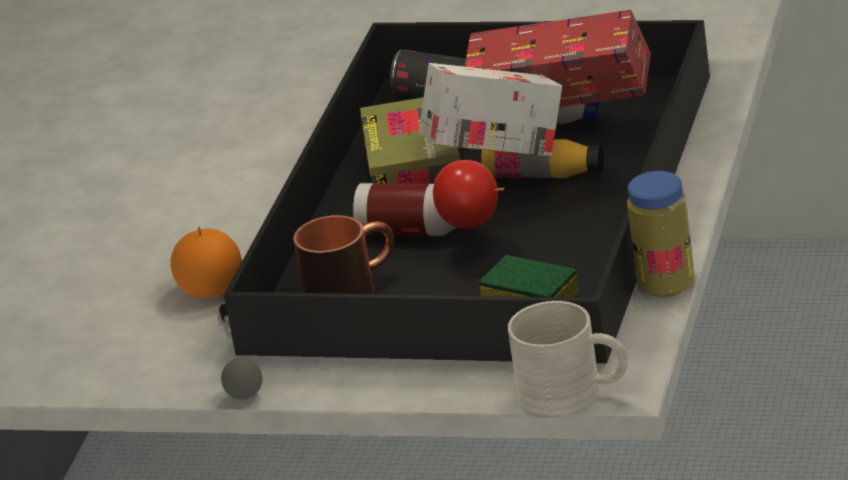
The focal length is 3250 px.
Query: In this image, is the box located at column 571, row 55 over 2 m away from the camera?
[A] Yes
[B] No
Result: A
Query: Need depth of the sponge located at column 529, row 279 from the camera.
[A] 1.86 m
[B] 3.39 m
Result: B
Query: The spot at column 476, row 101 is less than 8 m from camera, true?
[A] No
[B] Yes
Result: B
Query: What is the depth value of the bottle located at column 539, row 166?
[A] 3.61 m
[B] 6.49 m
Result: A
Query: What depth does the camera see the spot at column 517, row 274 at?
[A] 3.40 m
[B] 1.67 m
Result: A
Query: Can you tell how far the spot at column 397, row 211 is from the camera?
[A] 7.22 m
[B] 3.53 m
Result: B
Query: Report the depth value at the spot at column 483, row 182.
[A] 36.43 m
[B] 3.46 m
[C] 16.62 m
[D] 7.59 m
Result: B
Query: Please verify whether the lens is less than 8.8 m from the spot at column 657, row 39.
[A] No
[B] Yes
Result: B
